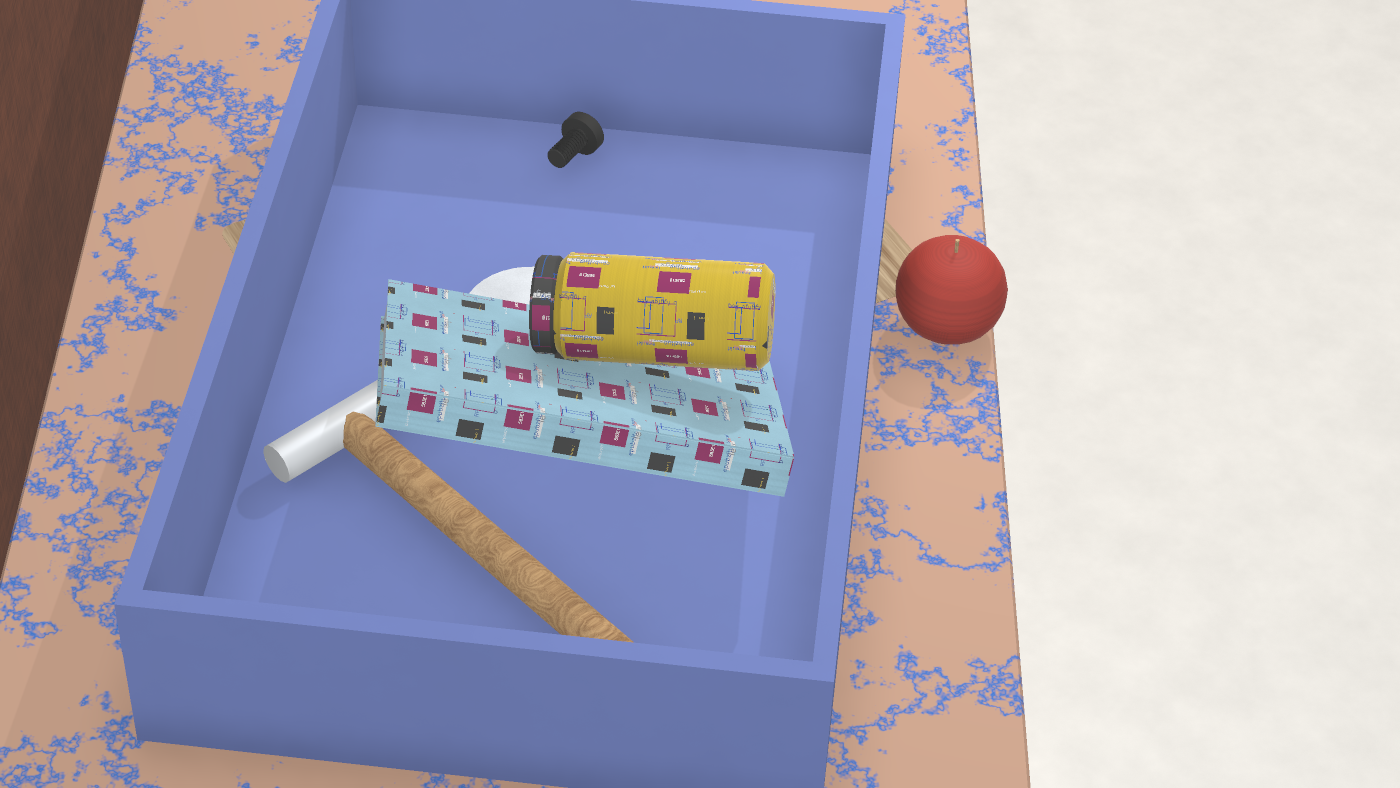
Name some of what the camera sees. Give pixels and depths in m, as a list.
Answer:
- book [571,404]: 1.755 m
- bolt [576,139]: 2.063 m

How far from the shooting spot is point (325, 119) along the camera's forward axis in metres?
2.004

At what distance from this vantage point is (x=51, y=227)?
7.555 ft

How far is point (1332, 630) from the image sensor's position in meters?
2.766

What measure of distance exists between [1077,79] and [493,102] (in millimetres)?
1383

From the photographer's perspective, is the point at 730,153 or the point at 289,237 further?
the point at 730,153

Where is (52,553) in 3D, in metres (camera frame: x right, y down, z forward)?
(-0.399, 0.098, 1.804)

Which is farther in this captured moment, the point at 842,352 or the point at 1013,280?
the point at 1013,280

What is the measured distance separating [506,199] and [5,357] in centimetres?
40.8

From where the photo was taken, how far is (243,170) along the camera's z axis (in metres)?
2.065

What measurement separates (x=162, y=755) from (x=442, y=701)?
0.584 ft

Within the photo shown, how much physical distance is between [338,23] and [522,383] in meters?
0.379

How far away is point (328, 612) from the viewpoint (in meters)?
1.619

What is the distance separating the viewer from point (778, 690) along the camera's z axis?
1.605 metres

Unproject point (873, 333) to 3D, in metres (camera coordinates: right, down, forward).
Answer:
(0.117, -0.041, 1.966)

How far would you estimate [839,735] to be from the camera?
1.721 meters

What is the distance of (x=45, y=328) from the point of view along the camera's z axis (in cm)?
229.2

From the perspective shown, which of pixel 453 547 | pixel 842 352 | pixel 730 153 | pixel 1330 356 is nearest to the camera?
pixel 453 547
